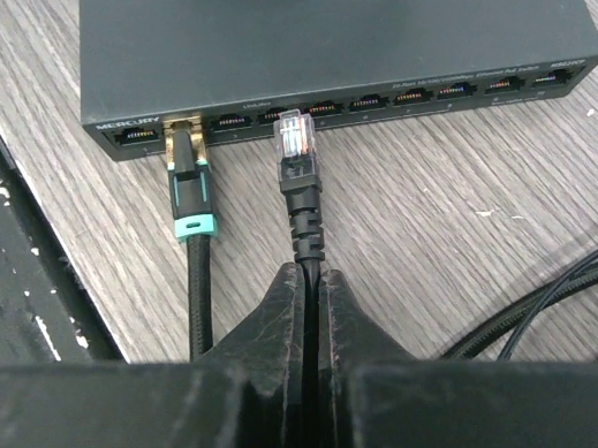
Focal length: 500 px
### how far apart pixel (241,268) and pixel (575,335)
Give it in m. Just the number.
0.103

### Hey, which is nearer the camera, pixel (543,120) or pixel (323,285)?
pixel (323,285)

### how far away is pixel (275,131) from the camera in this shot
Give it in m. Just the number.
0.148

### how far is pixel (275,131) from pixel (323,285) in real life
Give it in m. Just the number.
0.051

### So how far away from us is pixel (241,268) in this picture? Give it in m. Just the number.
0.154

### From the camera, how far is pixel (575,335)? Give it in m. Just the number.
0.145

